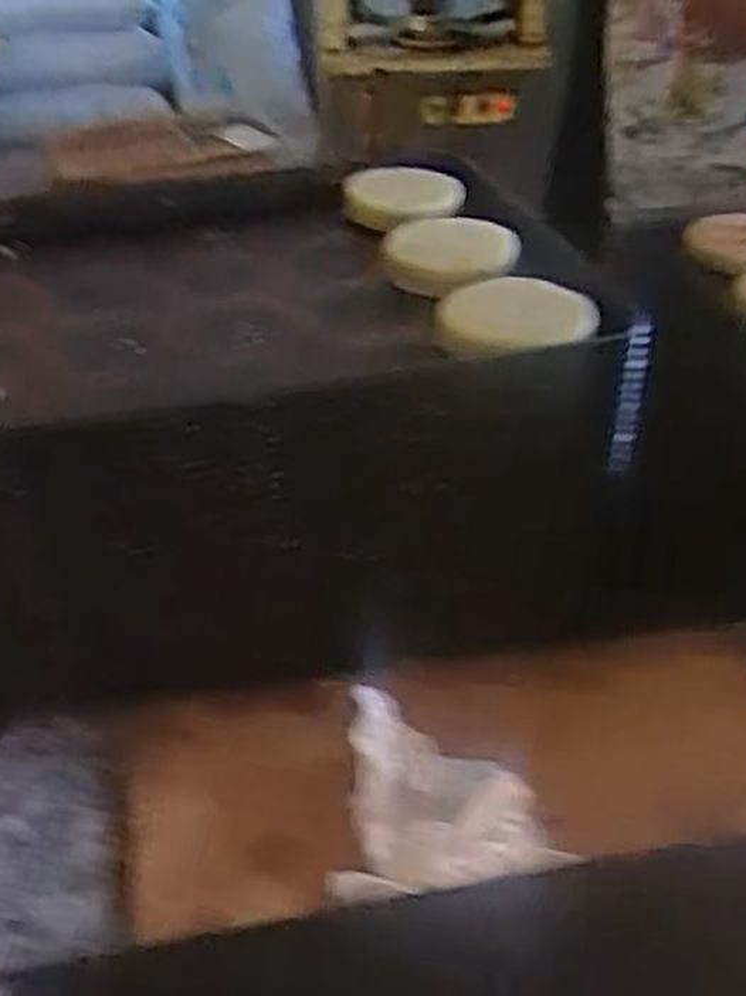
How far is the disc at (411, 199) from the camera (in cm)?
87.0
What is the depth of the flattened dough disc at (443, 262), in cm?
75.4
